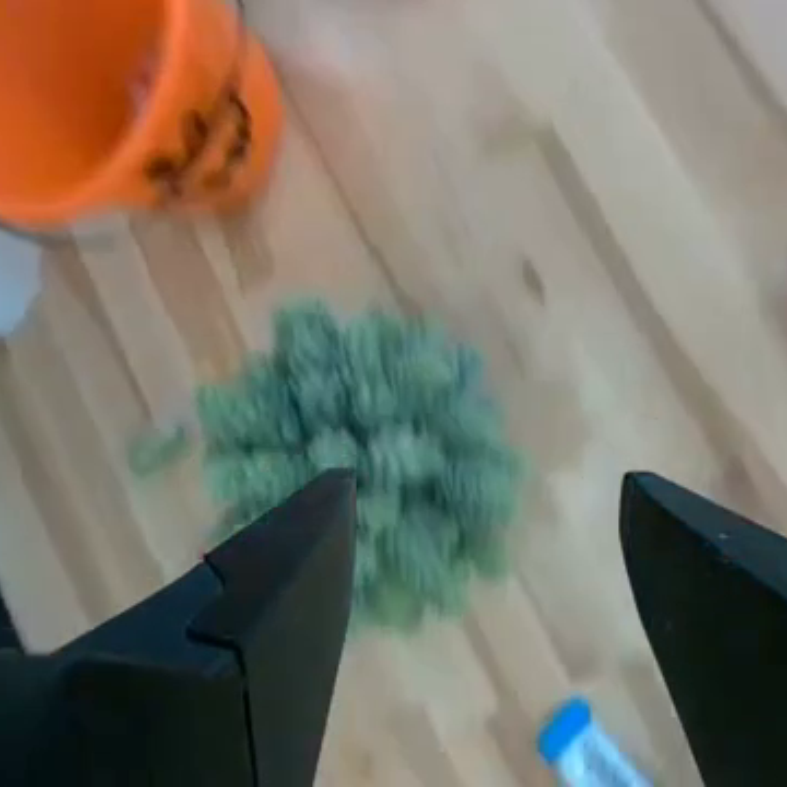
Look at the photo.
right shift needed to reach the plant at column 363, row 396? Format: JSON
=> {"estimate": false}
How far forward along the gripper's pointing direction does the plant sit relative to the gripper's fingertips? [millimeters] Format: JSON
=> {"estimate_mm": 170}
